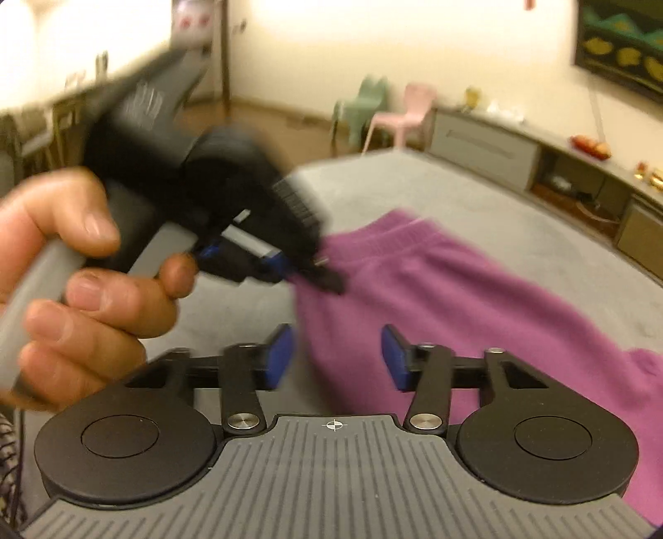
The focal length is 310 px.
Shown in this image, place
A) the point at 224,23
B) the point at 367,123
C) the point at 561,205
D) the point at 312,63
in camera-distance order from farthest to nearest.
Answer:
the point at 224,23 → the point at 312,63 → the point at 367,123 → the point at 561,205

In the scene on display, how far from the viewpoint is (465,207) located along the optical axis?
42.8 centimetres

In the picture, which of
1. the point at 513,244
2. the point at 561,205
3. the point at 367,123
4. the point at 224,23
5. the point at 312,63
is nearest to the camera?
the point at 513,244

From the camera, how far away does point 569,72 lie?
1002mm

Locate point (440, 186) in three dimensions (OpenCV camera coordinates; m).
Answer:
(0.170, -0.135, 0.486)

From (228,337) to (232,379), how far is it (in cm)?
17.5

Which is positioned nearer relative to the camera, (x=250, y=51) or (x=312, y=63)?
(x=312, y=63)

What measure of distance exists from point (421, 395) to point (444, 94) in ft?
7.070

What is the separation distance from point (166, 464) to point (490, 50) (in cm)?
205.6

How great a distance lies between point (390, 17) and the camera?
1.731m

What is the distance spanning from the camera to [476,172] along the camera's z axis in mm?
1425

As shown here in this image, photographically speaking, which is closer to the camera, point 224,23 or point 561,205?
point 561,205

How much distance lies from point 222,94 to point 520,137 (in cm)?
455.0

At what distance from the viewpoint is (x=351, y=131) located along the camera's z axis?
216.1 centimetres

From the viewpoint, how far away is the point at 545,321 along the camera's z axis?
8.90 inches

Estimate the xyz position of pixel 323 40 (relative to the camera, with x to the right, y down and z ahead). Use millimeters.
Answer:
(-148, -2172, 2362)

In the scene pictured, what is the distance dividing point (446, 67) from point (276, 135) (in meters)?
1.590

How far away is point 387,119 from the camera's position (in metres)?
1.849

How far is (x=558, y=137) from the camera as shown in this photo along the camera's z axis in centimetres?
120.9

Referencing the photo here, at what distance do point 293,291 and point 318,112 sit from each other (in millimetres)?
3100

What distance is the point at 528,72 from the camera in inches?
47.37

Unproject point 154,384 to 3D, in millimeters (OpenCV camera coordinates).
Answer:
(-53, 34, 72)
